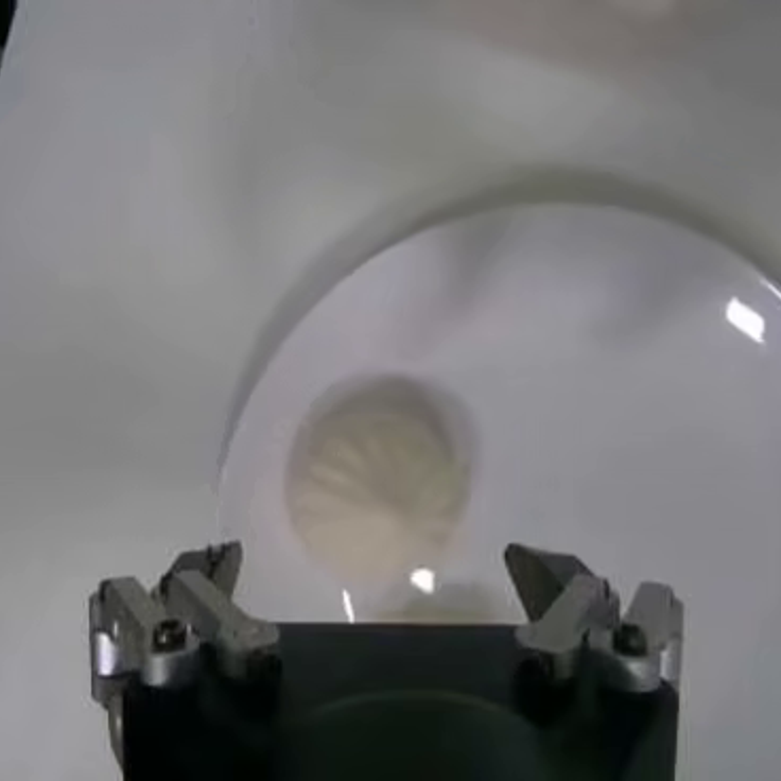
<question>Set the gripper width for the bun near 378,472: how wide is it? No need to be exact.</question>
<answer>9 cm</answer>
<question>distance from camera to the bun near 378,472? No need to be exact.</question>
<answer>34 cm</answer>
